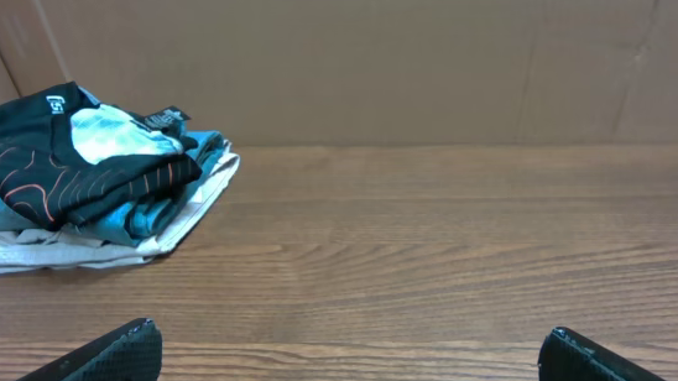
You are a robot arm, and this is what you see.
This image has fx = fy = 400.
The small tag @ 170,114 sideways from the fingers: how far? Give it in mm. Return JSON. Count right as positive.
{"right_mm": -212}

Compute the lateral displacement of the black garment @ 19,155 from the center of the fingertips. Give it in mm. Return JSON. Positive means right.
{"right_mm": -300}

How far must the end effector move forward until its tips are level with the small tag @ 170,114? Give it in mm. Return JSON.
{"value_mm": 387}

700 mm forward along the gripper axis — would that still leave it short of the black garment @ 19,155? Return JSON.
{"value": false}

